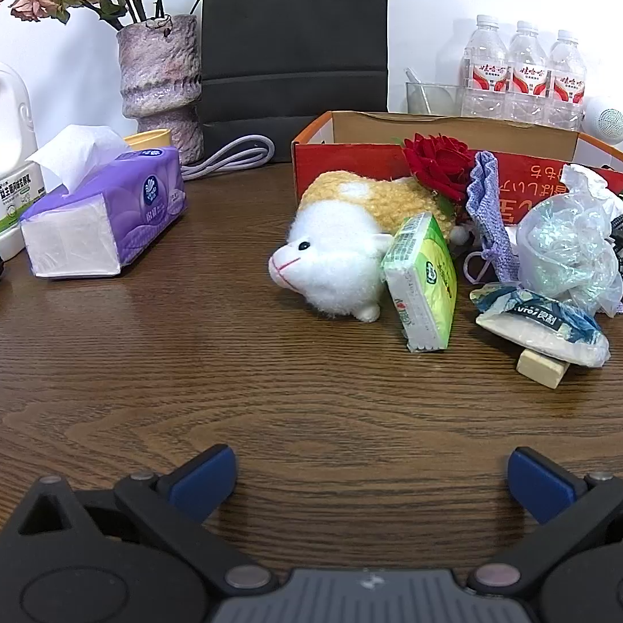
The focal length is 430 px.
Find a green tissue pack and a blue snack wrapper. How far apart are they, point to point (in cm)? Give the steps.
Green tissue pack: at (421, 285), depth ≈ 18.8 cm
Blue snack wrapper: at (541, 319), depth ≈ 19.2 cm
Offset across the image ≈ 6.0 cm
Depth offset = 19.2 - 18.8 = 0.4 cm
Distance = √(offset across the image² + depth offset²) = √(6.0² + 0.4²) = 6.0 cm
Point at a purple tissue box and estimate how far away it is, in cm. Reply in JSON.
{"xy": [102, 215], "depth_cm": 24.4}
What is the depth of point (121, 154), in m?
0.305
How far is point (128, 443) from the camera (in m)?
0.158
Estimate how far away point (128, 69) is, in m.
0.433
